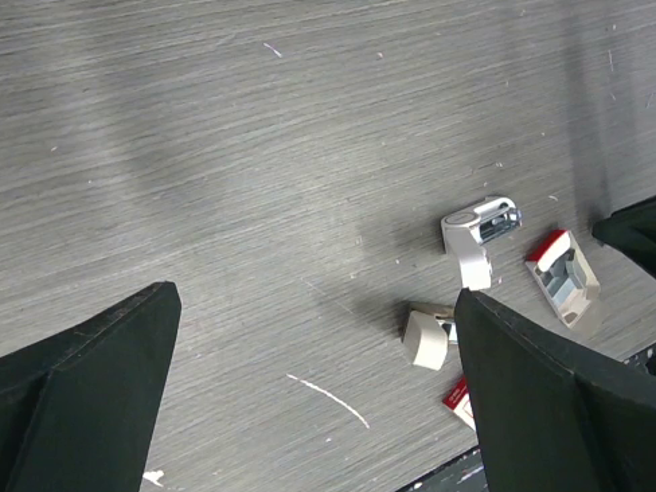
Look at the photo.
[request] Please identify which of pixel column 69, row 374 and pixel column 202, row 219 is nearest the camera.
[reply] pixel column 69, row 374
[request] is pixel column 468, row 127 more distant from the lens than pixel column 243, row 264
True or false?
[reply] true
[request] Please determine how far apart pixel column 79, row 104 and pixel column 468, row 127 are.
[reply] around 23.9 cm
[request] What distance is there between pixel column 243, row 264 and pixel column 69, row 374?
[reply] around 22.0 cm
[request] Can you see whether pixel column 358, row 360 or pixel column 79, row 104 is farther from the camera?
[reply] pixel column 358, row 360
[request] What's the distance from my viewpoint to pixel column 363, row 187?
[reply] around 32.8 cm
